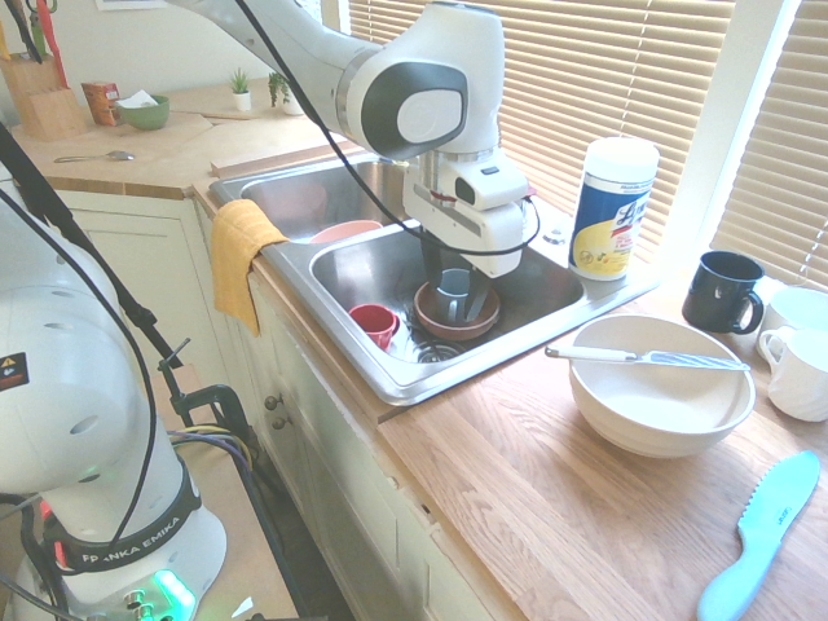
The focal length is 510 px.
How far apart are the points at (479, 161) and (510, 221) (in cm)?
7.1
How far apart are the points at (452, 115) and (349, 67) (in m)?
0.102
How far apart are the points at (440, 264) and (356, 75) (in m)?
0.300
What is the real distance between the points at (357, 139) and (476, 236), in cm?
16.7
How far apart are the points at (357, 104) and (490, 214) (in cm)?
17.0
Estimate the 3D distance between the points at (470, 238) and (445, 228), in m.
0.049
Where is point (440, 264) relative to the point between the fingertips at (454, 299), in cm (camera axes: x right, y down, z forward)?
-1.9, -4.8, 0.8
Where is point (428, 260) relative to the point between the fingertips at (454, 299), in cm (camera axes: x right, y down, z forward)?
-3.5, -5.3, 0.2
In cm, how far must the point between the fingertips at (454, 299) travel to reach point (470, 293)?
6.5
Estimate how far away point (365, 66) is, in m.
0.444
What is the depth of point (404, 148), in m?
0.457
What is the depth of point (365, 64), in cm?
44.6
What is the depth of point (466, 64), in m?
0.465
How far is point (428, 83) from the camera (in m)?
0.433
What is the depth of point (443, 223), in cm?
61.1
